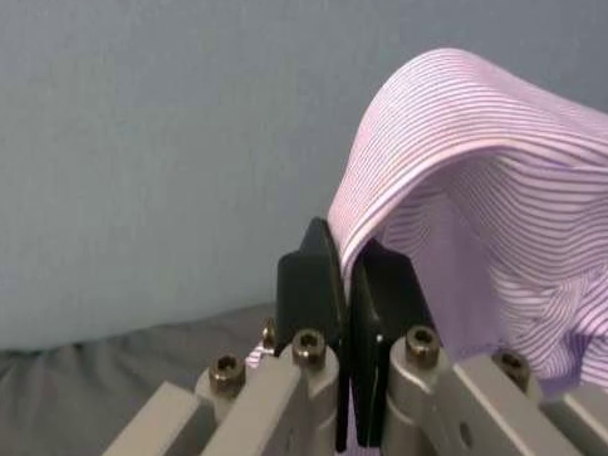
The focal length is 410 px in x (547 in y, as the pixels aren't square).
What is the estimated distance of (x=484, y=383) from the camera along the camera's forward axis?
0.08m

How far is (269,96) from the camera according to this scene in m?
0.34

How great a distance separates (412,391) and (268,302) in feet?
1.22

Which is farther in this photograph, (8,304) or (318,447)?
(8,304)

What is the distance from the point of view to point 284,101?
1.134 feet

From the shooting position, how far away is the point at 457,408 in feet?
0.26

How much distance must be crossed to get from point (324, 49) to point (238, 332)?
0.766 feet

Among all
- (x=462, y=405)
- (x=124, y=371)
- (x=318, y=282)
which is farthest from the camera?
(x=124, y=371)

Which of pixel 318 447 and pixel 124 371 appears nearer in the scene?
pixel 318 447

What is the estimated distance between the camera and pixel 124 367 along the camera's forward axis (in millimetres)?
431

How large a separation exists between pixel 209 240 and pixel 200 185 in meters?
0.05

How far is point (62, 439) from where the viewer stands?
381 millimetres

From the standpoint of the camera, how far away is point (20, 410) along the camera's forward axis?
41.3 cm

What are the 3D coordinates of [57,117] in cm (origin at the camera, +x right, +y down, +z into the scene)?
(-21.2, -7.1, 34.6)

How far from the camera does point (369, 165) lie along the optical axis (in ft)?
0.43

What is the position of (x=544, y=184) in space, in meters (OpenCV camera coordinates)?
(0.074, -0.010, 0.127)

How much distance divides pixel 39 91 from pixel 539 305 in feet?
1.22

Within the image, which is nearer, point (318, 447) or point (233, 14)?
point (318, 447)

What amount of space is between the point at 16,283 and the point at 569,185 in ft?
1.66

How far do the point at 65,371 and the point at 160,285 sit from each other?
0.13 metres

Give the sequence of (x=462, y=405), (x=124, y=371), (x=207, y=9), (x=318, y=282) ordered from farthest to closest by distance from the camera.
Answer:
(x=124, y=371), (x=207, y=9), (x=318, y=282), (x=462, y=405)

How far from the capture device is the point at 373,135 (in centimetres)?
13.9

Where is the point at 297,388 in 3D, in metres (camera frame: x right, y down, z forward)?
(-0.001, 0.025, 0.082)
